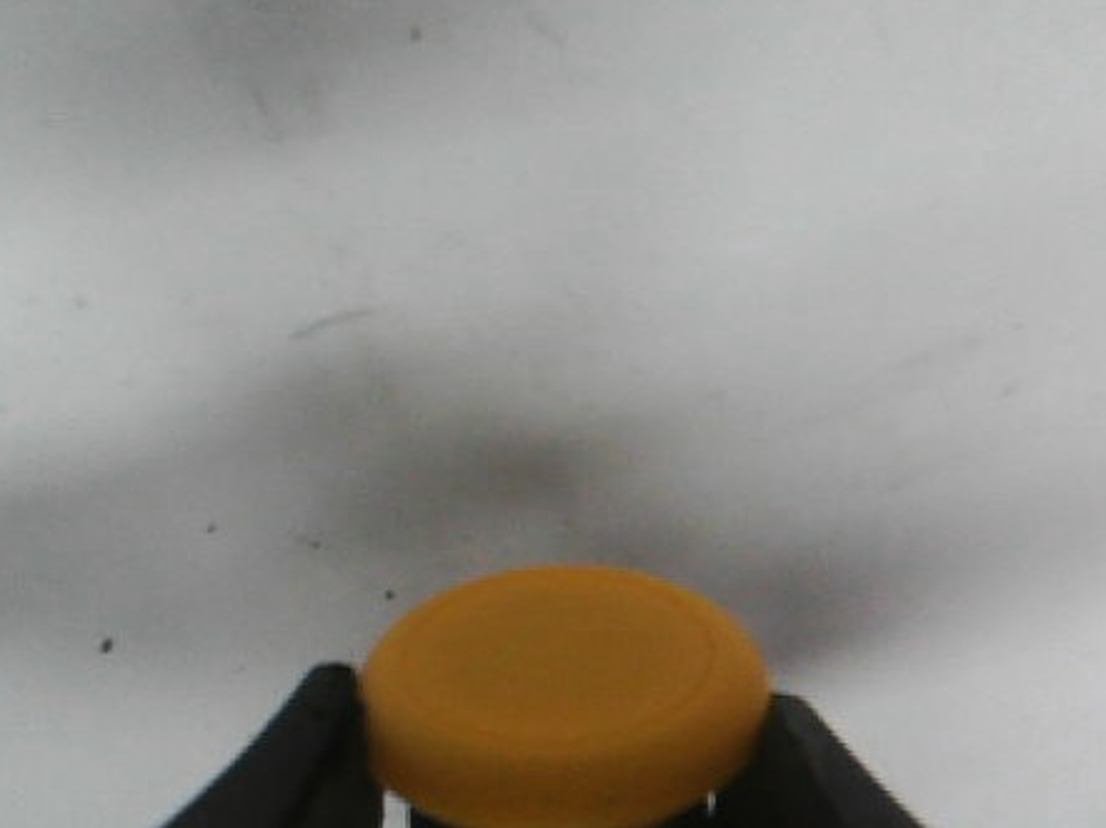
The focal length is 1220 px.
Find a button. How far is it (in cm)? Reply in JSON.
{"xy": [554, 706], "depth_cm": 10.8}
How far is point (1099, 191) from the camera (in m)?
0.16
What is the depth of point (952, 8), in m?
0.14
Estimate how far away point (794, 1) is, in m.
0.14
